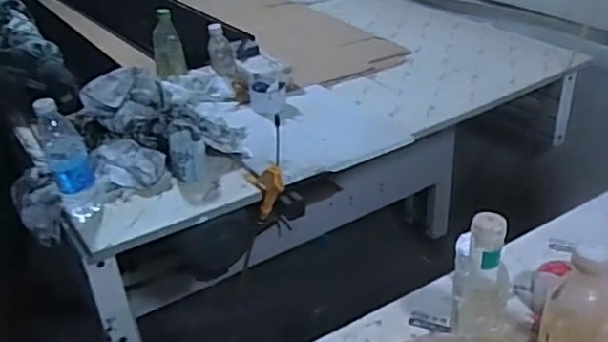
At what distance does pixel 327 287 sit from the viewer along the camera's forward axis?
211.0 cm

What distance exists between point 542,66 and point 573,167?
0.350 meters

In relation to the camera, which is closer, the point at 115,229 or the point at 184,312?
the point at 115,229

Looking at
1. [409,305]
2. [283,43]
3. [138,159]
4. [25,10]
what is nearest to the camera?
[409,305]

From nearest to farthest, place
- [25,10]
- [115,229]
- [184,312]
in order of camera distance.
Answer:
1. [115,229]
2. [25,10]
3. [184,312]

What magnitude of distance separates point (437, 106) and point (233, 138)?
0.503 metres

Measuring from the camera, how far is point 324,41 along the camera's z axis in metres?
2.024

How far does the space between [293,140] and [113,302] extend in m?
0.468

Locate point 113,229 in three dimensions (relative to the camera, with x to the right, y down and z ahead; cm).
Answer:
(-32.5, 10.1, 107.6)

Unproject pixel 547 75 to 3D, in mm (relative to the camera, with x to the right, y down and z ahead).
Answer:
(650, -254, 1592)

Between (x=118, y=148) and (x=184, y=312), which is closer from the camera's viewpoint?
(x=118, y=148)

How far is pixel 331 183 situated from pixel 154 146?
627 millimetres

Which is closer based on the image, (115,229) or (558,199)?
(115,229)

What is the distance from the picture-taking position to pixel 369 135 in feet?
4.388

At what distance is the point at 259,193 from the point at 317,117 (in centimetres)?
30.5

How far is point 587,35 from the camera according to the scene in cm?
159.8

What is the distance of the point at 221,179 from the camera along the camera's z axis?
1.203m

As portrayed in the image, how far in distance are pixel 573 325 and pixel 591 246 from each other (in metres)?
0.094

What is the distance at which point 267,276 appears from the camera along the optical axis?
1892mm

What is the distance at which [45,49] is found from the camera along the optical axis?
57.97 inches

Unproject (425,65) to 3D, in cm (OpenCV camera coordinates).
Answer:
(33.8, -29.4, 168.5)

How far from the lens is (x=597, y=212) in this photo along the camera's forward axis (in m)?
1.032

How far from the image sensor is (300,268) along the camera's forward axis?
6.589ft
